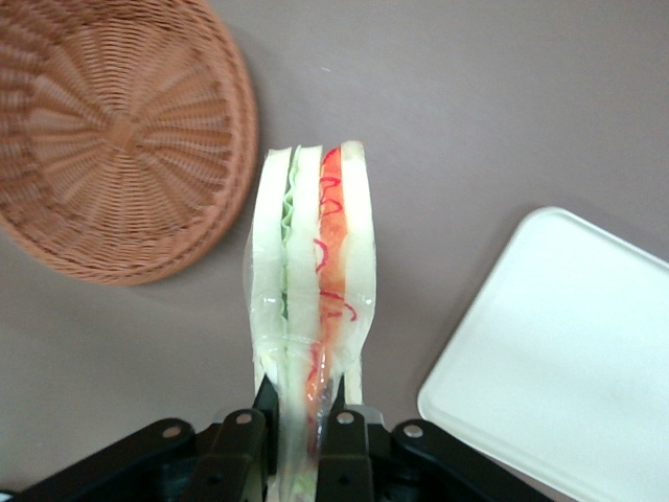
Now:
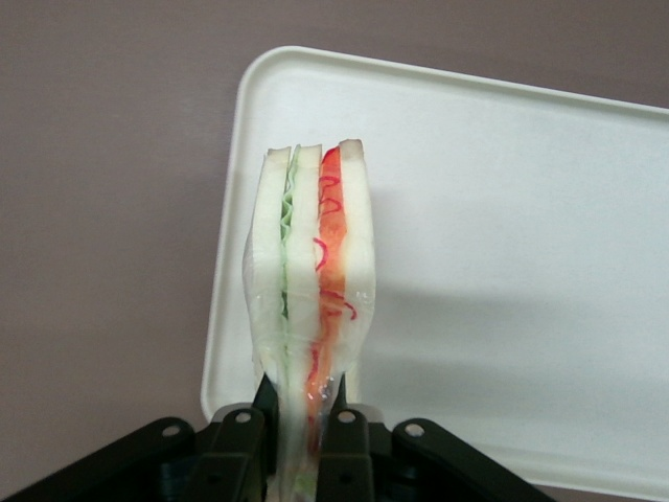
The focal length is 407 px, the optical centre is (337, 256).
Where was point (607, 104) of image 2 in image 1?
out of view
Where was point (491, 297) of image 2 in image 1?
[619, 393]
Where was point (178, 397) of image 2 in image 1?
[398, 385]
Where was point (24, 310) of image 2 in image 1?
hidden
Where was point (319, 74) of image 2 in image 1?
[572, 227]
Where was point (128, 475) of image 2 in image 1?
on the gripper
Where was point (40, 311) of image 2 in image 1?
hidden
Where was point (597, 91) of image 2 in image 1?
out of view
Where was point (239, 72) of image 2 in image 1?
[522, 208]
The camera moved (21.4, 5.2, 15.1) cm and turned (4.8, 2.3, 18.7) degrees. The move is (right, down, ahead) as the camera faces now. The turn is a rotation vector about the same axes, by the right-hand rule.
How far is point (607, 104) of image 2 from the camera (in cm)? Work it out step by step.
Same point in image 1: out of view, so can't triangulate
Depth by eye ≈ 26.2 cm
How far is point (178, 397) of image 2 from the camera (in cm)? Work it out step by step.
Same point in image 1: (398, 385)
Lens distortion: small
Corrected for the turn = (398, 385) rotated by (-4.8, -2.3, -18.7) degrees = (428, 397)
Disparity in x = 428 - 178 = 250 px
Pixels from centre = 428 - 337 = 91 px
Depth = (focal length · move right - pixels from centre · move ahead) / disparity = (407 · 21.4 - 91 · 15.1) / 250 = (8709.8 - 1374.1) / 250 = 7335.7 / 250 = 29.3 cm
